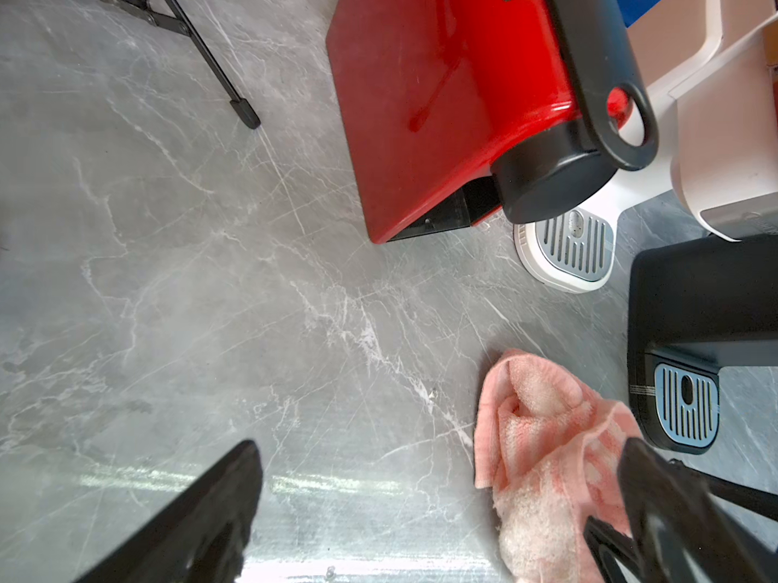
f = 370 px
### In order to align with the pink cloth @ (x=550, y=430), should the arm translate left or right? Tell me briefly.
Right, judging by the image.

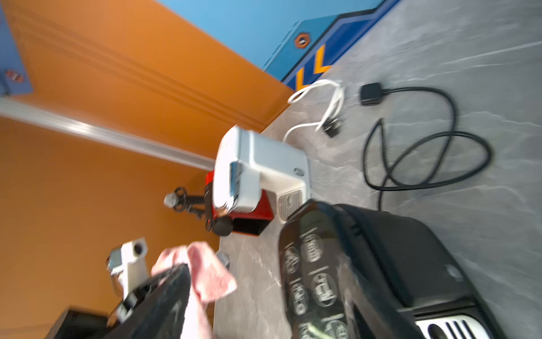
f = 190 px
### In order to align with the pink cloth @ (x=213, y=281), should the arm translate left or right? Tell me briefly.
Left, judging by the image.

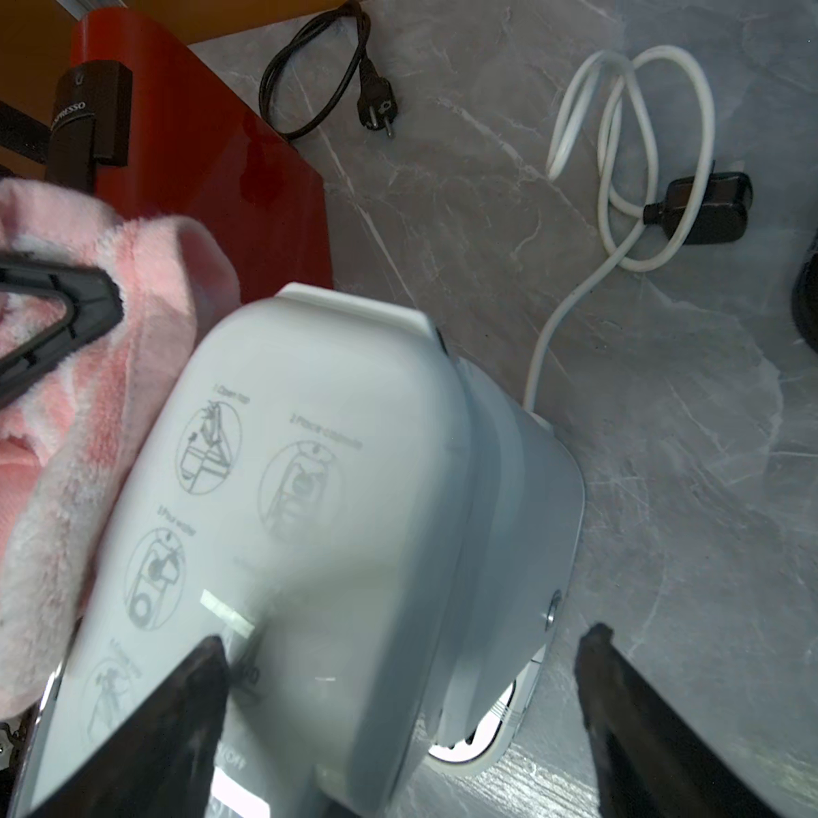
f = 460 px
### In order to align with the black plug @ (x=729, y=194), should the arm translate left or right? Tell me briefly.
Right, judging by the image.

